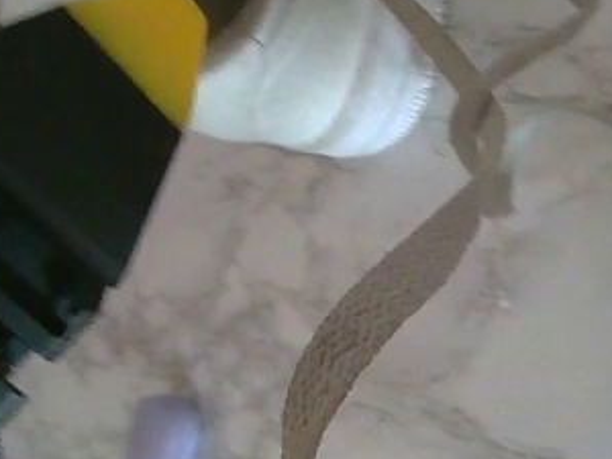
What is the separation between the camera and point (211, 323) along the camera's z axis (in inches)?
17.48

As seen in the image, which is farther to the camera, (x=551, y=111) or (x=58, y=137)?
(x=551, y=111)

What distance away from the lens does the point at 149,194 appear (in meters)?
0.168

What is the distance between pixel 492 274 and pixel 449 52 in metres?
0.085

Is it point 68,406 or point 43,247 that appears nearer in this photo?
point 43,247

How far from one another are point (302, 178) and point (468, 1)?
0.386 ft

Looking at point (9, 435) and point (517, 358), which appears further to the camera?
point (9, 435)

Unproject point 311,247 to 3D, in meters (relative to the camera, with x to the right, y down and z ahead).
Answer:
(0.002, 0.009, 0.378)

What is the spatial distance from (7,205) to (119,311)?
1.269 feet

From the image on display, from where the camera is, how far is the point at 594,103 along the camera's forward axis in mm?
264

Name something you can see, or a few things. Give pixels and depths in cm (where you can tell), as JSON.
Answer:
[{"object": "lace", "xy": [378, 300]}, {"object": "sneaker", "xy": [317, 76], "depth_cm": 28.8}]

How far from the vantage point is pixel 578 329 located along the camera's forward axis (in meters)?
0.266

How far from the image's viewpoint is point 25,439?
67.1cm

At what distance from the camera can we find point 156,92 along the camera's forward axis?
16.7 cm

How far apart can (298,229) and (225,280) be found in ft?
0.226

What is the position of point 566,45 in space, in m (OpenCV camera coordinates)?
(0.088, -0.062, 0.273)

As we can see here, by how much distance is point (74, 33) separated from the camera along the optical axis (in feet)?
0.520

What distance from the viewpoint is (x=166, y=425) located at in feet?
1.438
